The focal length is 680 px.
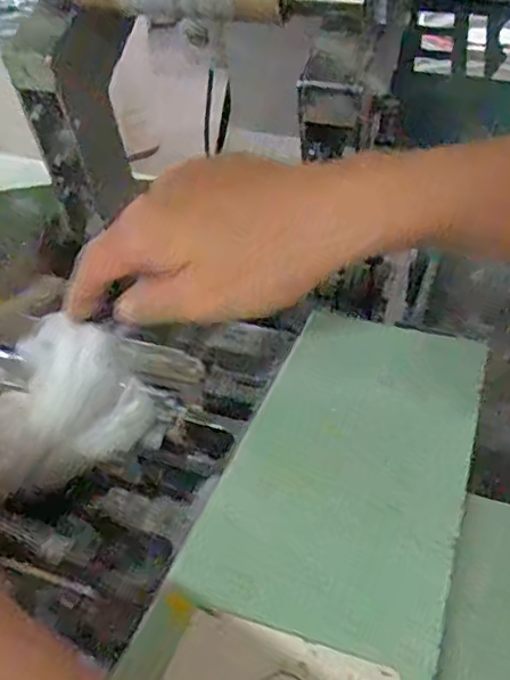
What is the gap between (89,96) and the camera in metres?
0.577

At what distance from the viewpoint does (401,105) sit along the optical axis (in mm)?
474

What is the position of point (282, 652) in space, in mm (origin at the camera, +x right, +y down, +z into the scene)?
(9, 97, 215)

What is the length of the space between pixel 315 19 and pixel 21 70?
23.6 centimetres

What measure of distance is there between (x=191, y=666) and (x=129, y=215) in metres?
0.164

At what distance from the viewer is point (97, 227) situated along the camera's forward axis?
25.44 inches

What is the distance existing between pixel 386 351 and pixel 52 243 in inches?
16.10

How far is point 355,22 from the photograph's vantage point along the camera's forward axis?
17.48 inches

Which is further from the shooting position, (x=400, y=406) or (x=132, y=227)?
(x=400, y=406)

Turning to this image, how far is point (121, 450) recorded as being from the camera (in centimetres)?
31.3

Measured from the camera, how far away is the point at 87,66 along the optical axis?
1.884ft

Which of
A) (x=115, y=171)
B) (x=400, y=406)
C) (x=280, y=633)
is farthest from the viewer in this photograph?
(x=115, y=171)

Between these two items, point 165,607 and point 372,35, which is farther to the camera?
point 372,35

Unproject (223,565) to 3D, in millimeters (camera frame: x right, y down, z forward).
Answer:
(-11, 79, 243)

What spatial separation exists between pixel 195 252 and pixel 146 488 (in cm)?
10.4

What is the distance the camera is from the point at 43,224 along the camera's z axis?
0.627 m

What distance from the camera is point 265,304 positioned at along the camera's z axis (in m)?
0.259

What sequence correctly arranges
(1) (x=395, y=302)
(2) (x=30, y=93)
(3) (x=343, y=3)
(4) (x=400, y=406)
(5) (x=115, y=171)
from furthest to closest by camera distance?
(5) (x=115, y=171)
(2) (x=30, y=93)
(3) (x=343, y=3)
(1) (x=395, y=302)
(4) (x=400, y=406)

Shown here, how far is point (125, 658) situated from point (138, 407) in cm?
12.6

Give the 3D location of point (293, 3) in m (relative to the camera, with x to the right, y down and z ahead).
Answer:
(0.026, -0.225, 0.443)

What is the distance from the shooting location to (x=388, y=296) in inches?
13.95

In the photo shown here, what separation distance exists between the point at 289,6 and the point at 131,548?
36.0 centimetres

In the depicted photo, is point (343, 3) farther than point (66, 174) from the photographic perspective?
No
